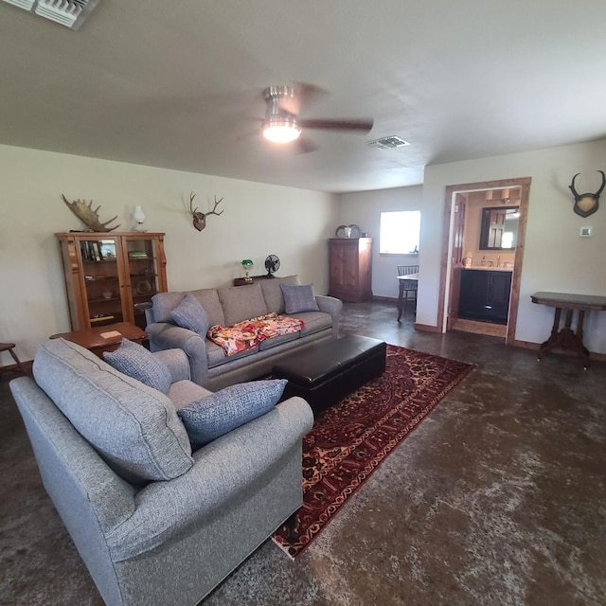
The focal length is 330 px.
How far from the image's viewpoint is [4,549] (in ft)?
5.35

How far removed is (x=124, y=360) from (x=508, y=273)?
582 cm

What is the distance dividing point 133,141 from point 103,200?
3.88ft

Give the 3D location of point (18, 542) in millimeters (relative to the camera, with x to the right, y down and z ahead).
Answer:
(-1438, 1208, 1669)

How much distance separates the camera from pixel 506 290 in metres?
5.60

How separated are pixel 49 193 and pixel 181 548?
4156mm

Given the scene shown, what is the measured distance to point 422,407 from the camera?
2869mm

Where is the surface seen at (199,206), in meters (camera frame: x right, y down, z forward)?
(-1.63, -1.51, 5.20)

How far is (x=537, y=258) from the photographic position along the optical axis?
13.7 feet

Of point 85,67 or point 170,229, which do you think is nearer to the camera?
point 85,67

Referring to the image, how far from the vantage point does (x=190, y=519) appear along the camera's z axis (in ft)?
3.58

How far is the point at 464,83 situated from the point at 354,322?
4.01 metres

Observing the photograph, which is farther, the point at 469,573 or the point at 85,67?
the point at 85,67

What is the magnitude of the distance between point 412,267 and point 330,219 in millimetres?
2236

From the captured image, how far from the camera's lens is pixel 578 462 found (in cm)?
218

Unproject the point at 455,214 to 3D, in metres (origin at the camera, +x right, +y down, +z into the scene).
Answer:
(2.30, -1.33, 4.97)

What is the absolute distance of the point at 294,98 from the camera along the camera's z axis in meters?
2.37

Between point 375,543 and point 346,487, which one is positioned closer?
point 375,543

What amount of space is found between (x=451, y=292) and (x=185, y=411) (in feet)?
15.8

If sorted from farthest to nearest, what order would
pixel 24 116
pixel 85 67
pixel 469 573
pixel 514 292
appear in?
pixel 514 292, pixel 24 116, pixel 85 67, pixel 469 573

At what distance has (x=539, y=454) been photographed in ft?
7.43

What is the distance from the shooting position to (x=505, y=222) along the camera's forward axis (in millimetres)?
5816

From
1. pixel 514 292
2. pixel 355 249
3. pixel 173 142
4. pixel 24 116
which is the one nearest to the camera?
pixel 24 116
